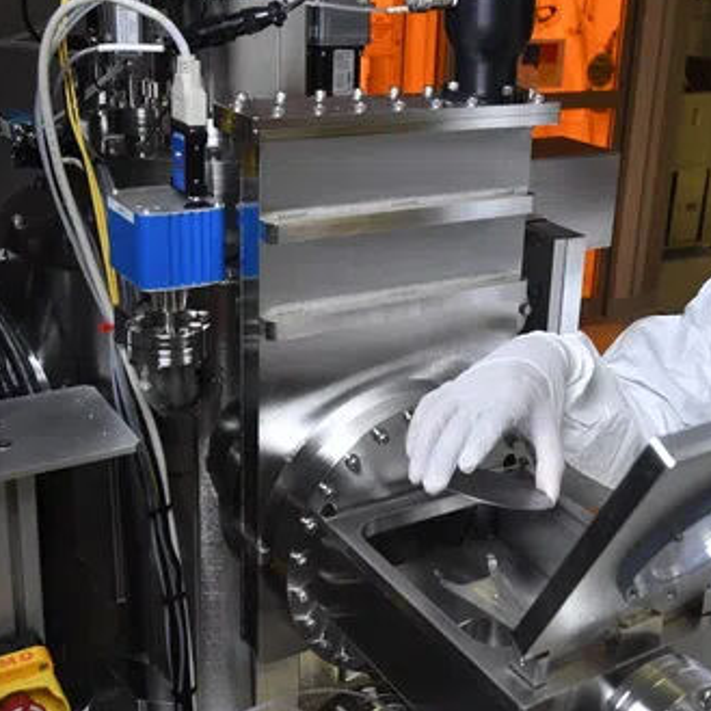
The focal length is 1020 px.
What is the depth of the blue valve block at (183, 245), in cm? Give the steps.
Opposite edges: (108, 237), (259, 238)
Real size: about 12.0 cm
Apparent size = sqrt((259 - 108)^2 + (238 - 237)^2) = 151 px
Distance = focal length * real size / apparent size = 1020 * 12.0 / 151 = 81.1 cm
